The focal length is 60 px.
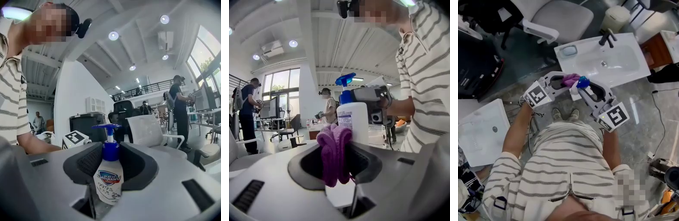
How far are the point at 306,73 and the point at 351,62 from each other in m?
3.15

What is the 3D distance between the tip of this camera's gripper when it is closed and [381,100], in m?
0.16

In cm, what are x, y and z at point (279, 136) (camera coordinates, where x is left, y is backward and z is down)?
(132.1, -104.9, 61.0)

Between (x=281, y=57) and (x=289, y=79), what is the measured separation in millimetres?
1696

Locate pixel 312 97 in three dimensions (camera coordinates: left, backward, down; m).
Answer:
(1.711, -3.888, -0.850)

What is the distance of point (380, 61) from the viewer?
203.8 centimetres

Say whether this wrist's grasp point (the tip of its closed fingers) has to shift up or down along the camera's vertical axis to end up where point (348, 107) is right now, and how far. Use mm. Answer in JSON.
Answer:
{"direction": "up", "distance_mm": 58}

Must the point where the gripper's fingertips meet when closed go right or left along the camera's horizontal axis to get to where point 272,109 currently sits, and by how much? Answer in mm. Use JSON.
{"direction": "left", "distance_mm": 1404}

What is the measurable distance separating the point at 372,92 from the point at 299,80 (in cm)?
478.7

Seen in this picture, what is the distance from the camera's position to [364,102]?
0.404 ft

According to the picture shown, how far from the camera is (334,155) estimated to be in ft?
0.25

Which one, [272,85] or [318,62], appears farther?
[272,85]

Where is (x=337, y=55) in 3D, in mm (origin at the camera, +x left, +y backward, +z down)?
(18, -1726, -1764)

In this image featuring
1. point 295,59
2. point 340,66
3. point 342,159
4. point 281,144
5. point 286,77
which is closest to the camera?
point 342,159

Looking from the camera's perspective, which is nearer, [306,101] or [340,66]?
[340,66]

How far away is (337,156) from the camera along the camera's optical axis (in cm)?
7.6

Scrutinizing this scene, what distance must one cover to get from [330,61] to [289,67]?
12.573 feet

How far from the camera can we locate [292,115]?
12.097 ft

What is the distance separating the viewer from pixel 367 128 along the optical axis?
0.11 metres

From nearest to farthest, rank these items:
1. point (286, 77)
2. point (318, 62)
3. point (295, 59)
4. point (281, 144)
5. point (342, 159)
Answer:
point (342, 159)
point (281, 144)
point (318, 62)
point (295, 59)
point (286, 77)

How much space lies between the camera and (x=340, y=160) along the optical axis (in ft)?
0.25

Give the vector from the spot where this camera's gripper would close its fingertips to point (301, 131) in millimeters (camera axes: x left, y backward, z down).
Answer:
(1851, -2720, 1005)

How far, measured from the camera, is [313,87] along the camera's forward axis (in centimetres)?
389.3

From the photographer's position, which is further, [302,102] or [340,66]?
[302,102]

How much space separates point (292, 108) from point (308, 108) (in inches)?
44.91

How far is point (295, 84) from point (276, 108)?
3.77 meters

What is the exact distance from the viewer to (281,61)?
266.3 cm
